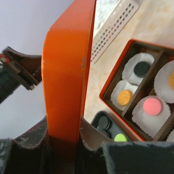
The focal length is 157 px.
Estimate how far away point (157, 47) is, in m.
0.373
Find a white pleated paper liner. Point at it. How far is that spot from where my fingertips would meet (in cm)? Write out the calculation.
Where the fingertips would meet: pixel (64, 109), depth ~ 14.9 cm
White pleated paper liner: pixel (152, 124), depth ~ 37.2 cm
Ahead = object depth - fingertip depth = 37.2 - 14.9 = 22.3 cm
Right of the fingertips ~ 20.4 cm
Down from the fingertips ~ 6.8 cm
Straight-line distance = sqrt(ahead**2 + right**2 + down**2) = sqrt(22.3**2 + 20.4**2 + 6.8**2) = 31.0 cm
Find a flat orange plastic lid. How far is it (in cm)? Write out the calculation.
Location: (67, 72)
Edge pixels: (43, 83), (82, 87)
Apparent size = sqrt((82 - 43)**2 + (87 - 83)**2) = 39 px
Real size ~ 1.7 cm
Distance from the camera = focal length * real size / apparent size = 157 * 1.7 / 39 = 6.8 cm
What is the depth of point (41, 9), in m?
0.679
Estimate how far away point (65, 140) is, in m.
0.085
